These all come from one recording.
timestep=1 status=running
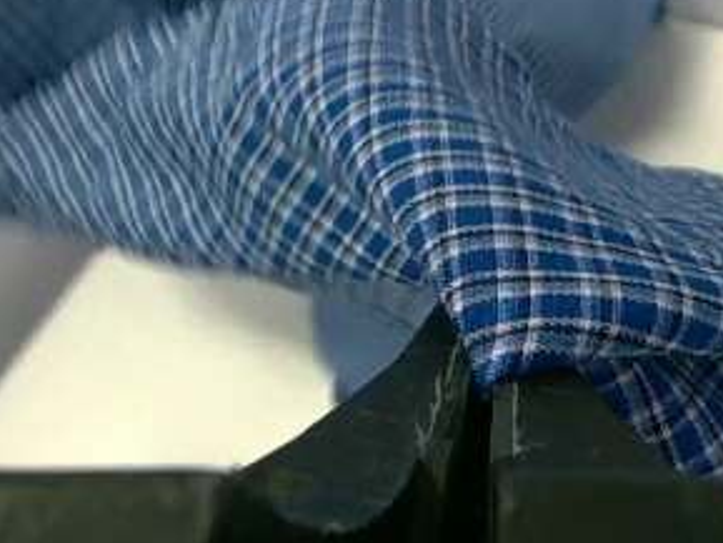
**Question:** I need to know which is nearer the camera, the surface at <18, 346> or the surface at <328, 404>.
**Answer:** It looks like the surface at <328, 404> is nearer.

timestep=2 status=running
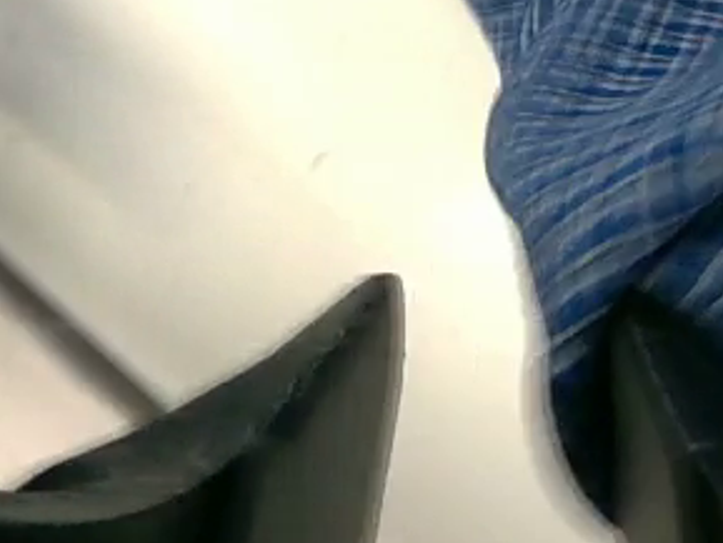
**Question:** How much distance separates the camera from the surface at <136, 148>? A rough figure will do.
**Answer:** Its depth is about 35 cm.

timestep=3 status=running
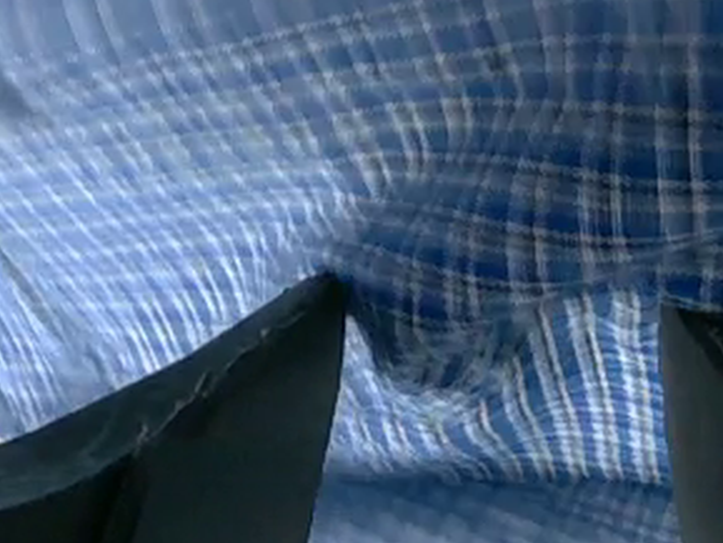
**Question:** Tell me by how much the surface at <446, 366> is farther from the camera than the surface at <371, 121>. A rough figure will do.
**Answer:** Around 2 cm deeper.

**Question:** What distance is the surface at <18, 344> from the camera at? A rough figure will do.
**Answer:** Maybe 21 cm.

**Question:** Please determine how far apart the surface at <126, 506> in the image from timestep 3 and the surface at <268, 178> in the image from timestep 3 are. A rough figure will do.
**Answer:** I get 8 cm.

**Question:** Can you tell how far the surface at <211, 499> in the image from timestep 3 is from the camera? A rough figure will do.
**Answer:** The surface at <211, 499> in the image from timestep 3 sits about 10 cm away.

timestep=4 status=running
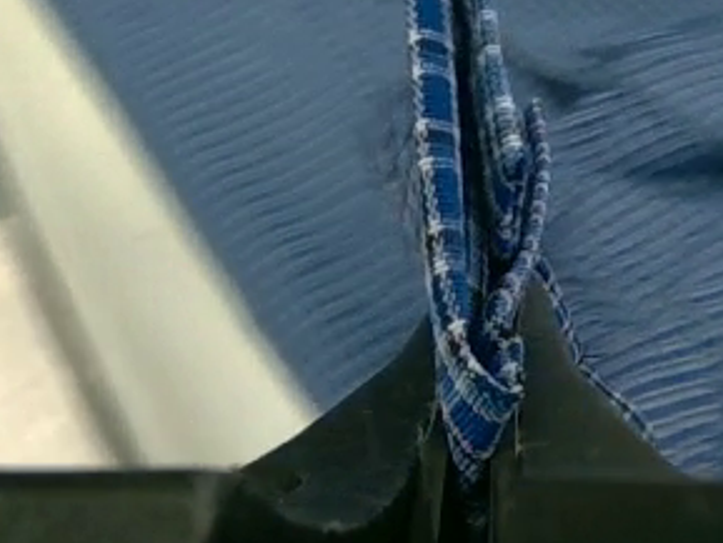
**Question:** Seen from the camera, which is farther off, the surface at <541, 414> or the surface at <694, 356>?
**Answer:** Farther: the surface at <694, 356>

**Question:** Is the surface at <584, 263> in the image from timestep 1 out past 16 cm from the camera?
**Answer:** No.

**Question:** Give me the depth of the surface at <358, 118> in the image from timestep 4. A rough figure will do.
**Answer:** Looks like 50 cm.

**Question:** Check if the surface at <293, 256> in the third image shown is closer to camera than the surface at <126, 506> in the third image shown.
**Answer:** No.

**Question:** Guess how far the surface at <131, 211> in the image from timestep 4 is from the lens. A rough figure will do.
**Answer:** The camera is 52 cm from the surface at <131, 211> in the image from timestep 4.

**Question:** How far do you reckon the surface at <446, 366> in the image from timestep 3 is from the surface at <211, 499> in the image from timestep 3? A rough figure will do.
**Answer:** Approximately 7 cm.

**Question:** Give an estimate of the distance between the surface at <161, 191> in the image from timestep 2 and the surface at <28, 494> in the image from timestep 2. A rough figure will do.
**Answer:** Somewhere around 28 cm.

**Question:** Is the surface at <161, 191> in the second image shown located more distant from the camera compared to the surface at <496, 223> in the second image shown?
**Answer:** Yes.

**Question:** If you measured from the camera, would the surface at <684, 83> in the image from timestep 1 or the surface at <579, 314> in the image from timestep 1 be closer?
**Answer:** That's the surface at <579, 314> in the image from timestep 1.

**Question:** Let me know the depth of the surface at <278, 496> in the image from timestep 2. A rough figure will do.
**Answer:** Maybe 9 cm.

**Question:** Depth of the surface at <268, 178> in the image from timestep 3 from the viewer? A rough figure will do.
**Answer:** 15 cm, roughly.

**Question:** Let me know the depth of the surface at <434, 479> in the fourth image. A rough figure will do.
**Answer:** About 8 cm from the camera.

